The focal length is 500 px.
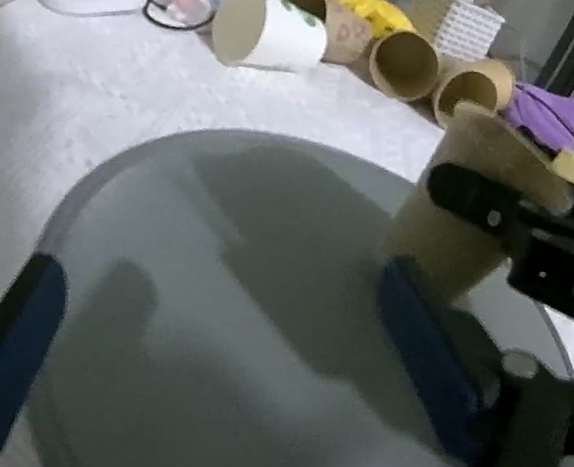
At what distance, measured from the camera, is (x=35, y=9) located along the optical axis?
315mm

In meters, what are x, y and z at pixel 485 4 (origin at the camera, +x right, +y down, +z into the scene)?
(0.271, -0.283, 0.562)

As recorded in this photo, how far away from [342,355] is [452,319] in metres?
0.125

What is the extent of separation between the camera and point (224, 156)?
286mm

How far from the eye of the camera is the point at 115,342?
0.169 metres

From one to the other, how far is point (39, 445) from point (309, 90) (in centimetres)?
35.8

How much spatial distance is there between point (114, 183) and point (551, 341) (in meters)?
0.287

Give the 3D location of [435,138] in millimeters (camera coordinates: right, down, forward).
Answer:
(146, -87, 459)

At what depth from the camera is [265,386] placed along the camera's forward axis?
18.7cm

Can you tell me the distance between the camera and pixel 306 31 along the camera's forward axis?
38.7cm

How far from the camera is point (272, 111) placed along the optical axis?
14.14 inches

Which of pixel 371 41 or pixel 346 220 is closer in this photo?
pixel 346 220

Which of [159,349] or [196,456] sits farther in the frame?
[159,349]

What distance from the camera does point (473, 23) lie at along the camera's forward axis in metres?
0.540

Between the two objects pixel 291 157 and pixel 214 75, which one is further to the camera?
pixel 214 75

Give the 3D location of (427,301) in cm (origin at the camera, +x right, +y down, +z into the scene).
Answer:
(3.0, 1.5, 10.3)

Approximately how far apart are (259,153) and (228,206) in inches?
2.46

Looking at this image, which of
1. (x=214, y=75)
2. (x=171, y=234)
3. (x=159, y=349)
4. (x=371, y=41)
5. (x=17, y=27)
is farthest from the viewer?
(x=371, y=41)

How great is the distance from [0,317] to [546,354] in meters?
0.301

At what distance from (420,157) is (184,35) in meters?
0.229

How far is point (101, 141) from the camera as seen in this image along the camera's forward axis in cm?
24.7

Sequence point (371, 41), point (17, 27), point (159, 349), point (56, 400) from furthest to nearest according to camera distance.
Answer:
point (371, 41) > point (17, 27) > point (159, 349) > point (56, 400)

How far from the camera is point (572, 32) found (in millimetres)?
1023
